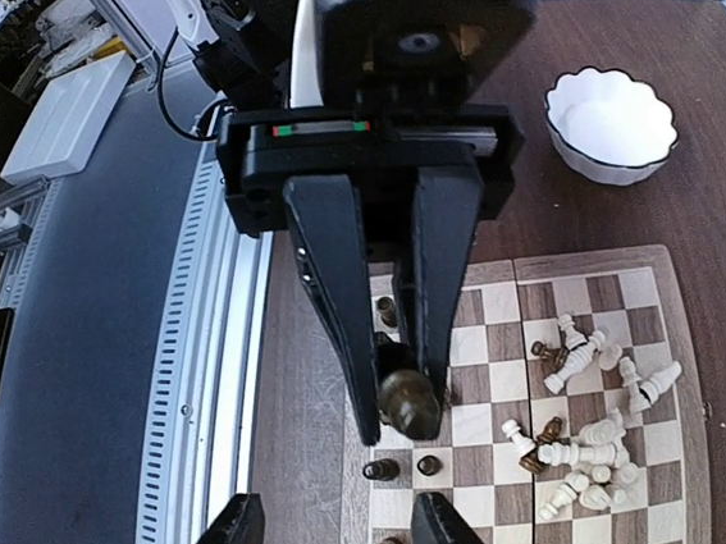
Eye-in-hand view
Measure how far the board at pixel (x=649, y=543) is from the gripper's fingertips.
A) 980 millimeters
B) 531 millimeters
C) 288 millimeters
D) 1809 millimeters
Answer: C)
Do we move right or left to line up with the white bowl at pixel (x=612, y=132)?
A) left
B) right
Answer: B)
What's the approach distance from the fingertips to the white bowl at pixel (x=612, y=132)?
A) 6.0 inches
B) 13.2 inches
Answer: B)
